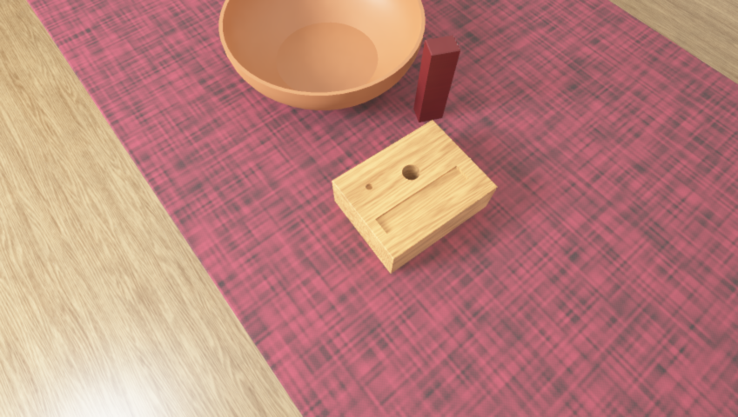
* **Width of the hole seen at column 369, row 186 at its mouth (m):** 0.006
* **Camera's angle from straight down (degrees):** 26
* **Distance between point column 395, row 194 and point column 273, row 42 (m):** 0.248
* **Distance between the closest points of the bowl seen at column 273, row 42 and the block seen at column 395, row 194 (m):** 0.052
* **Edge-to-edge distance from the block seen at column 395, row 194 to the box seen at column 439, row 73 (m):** 0.026
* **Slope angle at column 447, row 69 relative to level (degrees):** 90
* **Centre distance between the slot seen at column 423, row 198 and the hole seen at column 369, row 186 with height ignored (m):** 0.046
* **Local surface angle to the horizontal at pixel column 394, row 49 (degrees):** 36
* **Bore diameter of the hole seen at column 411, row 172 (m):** 0.016
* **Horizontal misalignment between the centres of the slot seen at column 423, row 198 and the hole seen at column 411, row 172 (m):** 0.027
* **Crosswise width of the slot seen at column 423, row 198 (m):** 0.016
